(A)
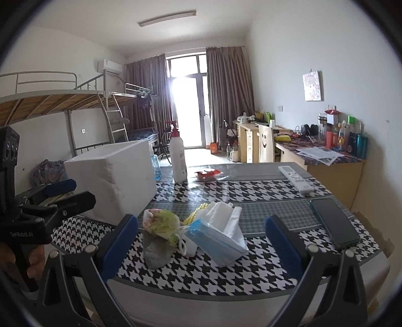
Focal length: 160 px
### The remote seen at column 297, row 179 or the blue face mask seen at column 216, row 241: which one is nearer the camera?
blue face mask

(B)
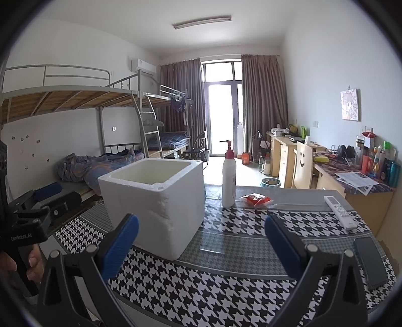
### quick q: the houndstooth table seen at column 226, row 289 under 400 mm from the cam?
Yes.

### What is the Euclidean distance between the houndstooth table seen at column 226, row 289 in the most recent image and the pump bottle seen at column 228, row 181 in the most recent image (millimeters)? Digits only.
285

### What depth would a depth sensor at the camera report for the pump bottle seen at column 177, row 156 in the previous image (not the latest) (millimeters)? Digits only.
471

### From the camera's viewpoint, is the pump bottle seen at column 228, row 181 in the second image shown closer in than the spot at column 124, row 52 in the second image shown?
Yes.

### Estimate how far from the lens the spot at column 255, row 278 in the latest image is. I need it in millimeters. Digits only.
215

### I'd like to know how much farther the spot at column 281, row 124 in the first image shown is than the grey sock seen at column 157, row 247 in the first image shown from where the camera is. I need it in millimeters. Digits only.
1776

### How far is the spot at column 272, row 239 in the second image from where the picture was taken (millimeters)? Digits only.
91

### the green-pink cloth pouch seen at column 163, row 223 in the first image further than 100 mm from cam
Yes.

